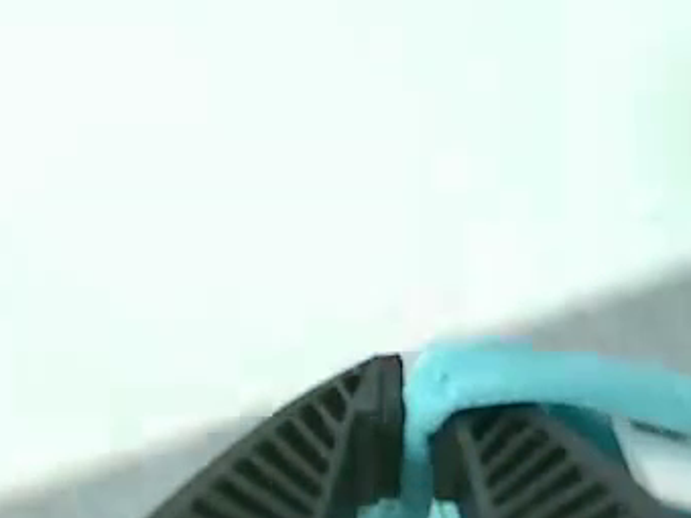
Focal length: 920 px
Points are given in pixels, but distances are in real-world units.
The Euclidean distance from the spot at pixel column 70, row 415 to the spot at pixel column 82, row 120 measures 8.4 inches.
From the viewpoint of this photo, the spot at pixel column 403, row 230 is 18.4 inches away.
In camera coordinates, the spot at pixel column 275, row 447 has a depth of 4.3 inches.
